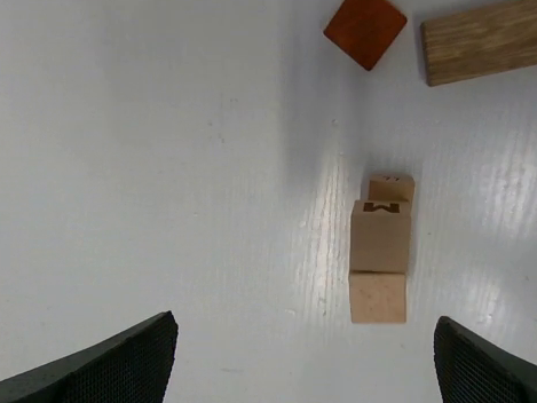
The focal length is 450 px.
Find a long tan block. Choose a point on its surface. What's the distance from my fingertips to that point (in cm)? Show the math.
Where the fingertips would meet: pixel (302, 323), depth: about 14.9 cm
Long tan block: pixel (376, 292), depth: about 24.1 cm
Ahead = object depth - fingertip depth = 24.1 - 14.9 = 9.2 cm
Right of the fingertips: about 3.6 cm
Down from the fingertips: about -0.5 cm
Straight-line distance = sqrt(ahead^2 + right^2 + down^2) = sqrt(9.2^2 + 3.6^2 + (-0.5)^2) = 9.9 cm
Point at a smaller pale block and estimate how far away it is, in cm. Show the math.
Pixel: (388, 187)
Opposite edges: (369, 186), (414, 188)
Span in pixels = sqrt((414 - 369)^2 + (188 - 186)^2) = 45 px
Actual span: about 2.5 cm
Depth = focal length * actual span / span in pixels = 450 * 2.5 / 45 = 25.0 cm
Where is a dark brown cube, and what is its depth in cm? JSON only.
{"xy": [365, 25], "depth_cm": 21.8}
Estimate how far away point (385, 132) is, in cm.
24.9
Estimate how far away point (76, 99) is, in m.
0.267
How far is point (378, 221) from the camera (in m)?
0.225
